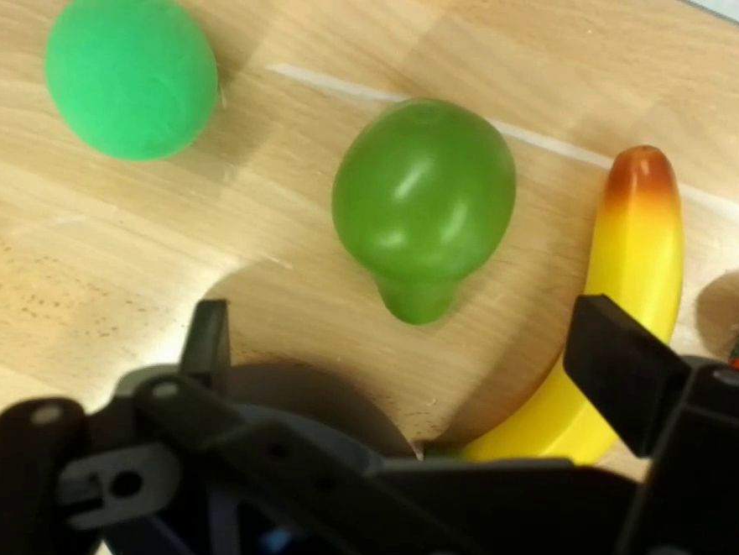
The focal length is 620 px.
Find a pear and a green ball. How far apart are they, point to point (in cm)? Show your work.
Pear: at (427, 196), depth ≈ 19.6 cm
Green ball: at (134, 80), depth ≈ 20.1 cm
Offset in the image plane ≈ 10.2 cm
Depth offset = 20.1 - 19.6 = 0.5 cm
Total distance = sqrt(offset in the image plane^2 + depth offset^2) = sqrt(10.2^2 + 0.5^2) = 10.2 cm
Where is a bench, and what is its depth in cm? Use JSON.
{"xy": [20, 227], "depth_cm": 30.6}
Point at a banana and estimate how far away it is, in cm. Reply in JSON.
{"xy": [637, 261], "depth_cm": 22.2}
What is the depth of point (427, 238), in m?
0.201
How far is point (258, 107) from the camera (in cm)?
25.3
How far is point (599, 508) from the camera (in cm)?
8.4
